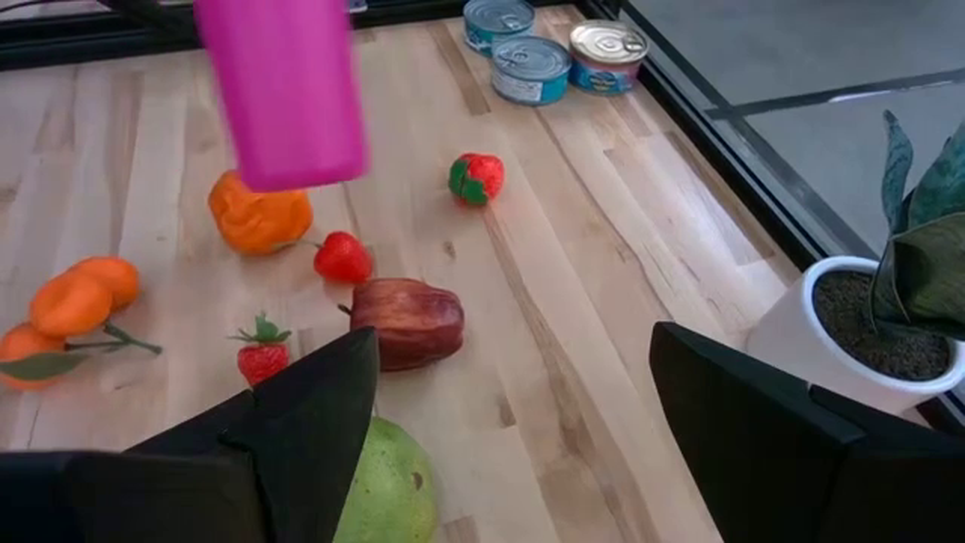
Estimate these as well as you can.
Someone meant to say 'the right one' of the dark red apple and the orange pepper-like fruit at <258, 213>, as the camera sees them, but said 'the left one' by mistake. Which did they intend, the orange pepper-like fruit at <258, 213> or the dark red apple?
The dark red apple
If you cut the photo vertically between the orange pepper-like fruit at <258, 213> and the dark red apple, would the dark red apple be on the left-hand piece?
No
